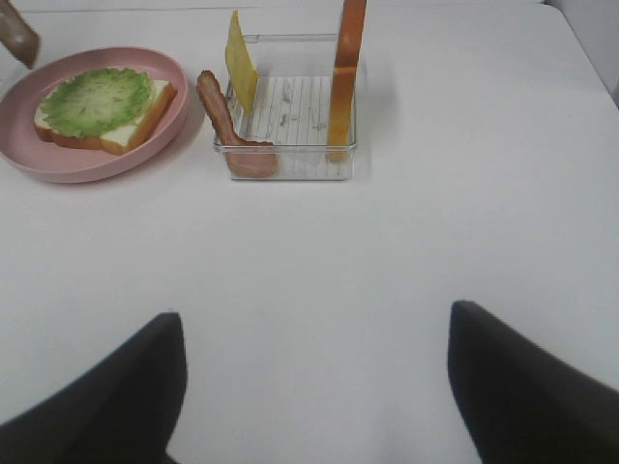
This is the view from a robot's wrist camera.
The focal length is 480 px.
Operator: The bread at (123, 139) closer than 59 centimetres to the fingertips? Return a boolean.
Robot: True
